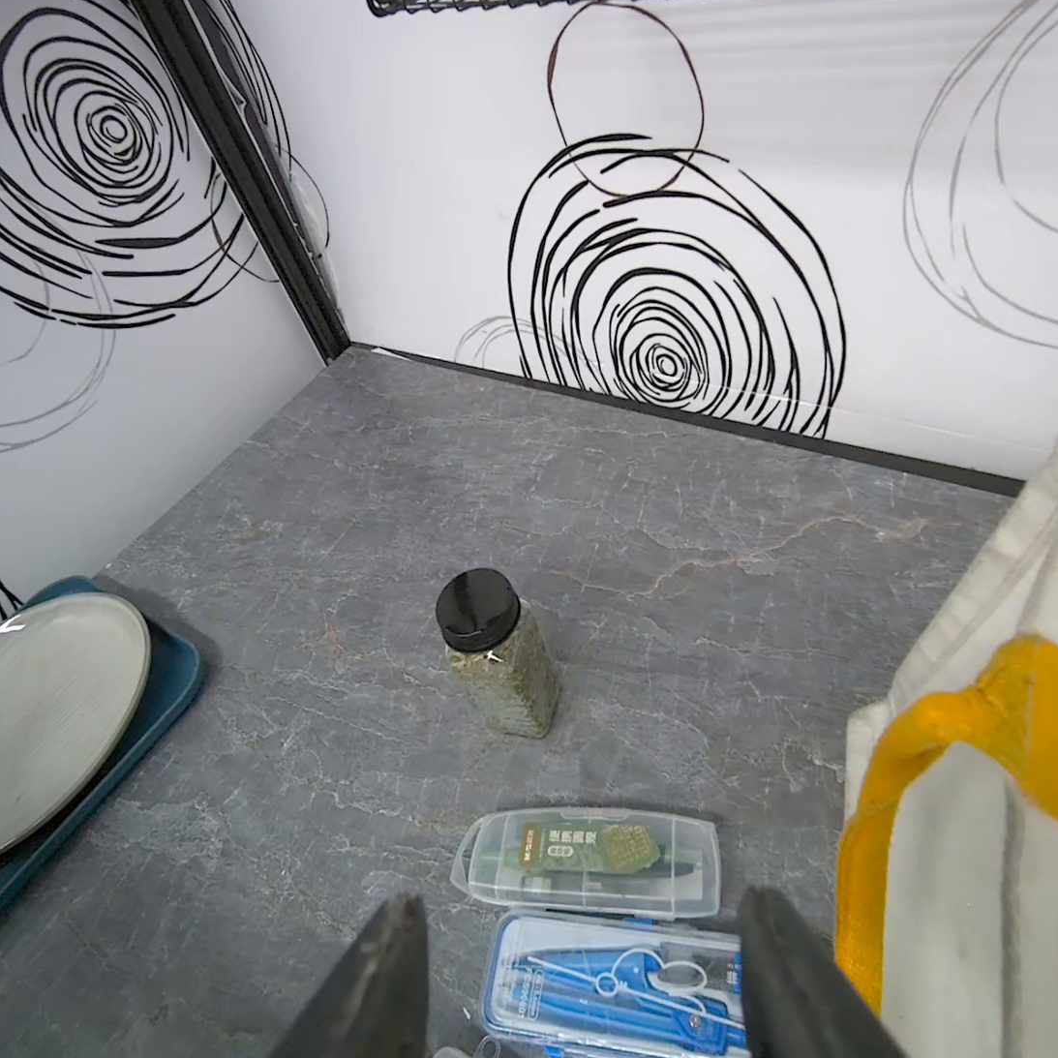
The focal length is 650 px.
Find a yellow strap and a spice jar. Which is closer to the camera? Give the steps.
Yellow strap: at (1032, 710), depth ≈ 14.8 cm
Spice jar: at (502, 665), depth ≈ 34.0 cm
Comparison: 14.8 < 34.0
Closer: yellow strap
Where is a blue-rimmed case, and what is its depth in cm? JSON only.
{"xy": [613, 992], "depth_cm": 29.7}
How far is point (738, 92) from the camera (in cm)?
41.0
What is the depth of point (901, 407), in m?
0.488
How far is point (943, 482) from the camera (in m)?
0.457
